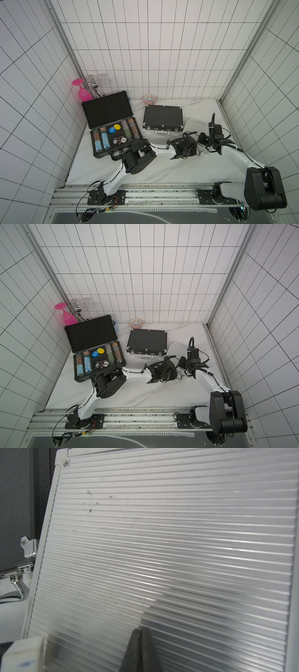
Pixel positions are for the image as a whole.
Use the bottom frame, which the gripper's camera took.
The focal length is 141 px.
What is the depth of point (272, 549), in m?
0.081
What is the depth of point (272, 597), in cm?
7.9
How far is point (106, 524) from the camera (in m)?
0.120
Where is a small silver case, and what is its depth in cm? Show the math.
Pixel: (162, 529)
Opposite edges: (37, 556), (293, 556)
Span in pixels = 293 - 37 = 256 px
True span: about 19.9 cm
Distance from the camera = focal length * true span / span in pixels = 141 * 19.9 / 256 = 11.0 cm
